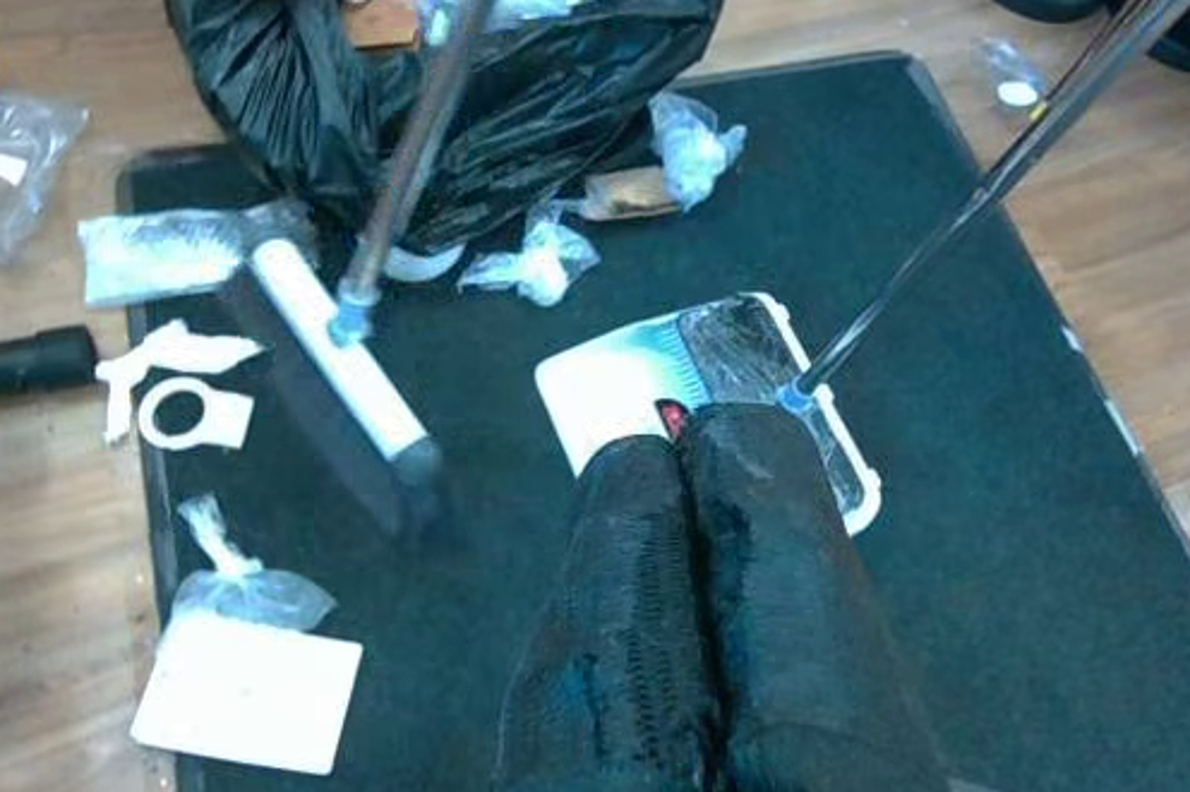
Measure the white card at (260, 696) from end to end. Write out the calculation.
Real size ≈ 14.2 cm
Endpoints: (153, 674), (343, 713)
Size in the image = √((343 - 153)² + (713 - 674)²) = 194 px
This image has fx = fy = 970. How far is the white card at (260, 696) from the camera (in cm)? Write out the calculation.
Distance = focal length × real size / size in the image = 970 × 14.2 / 194 = 71.0 cm
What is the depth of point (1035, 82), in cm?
119.4
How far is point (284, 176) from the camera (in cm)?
75.4
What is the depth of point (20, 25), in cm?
94.6
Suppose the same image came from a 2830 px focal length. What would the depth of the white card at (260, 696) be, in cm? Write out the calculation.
Distance = focal length × real size / size in the image = 2830 × 14.2 / 194 = 207.1 cm
